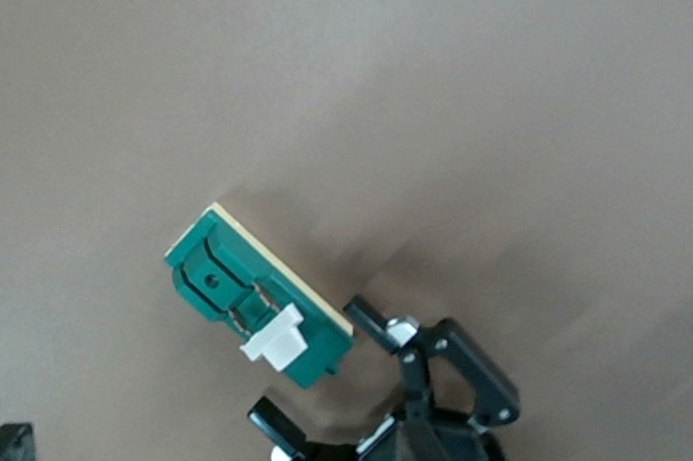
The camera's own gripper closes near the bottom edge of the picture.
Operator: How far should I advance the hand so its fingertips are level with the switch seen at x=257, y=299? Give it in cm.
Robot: 19.8 centimeters
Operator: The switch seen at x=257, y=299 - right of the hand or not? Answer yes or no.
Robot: yes
